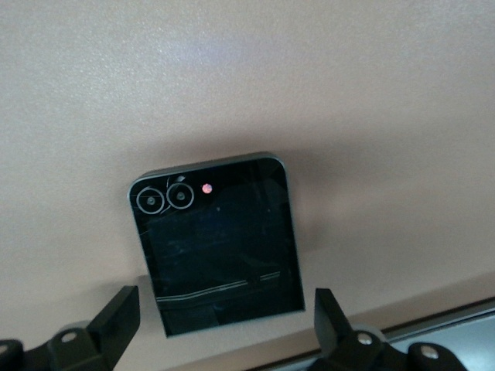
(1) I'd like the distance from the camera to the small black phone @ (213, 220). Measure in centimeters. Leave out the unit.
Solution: 13.5
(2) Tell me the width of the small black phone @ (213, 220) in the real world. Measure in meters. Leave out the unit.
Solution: 0.069
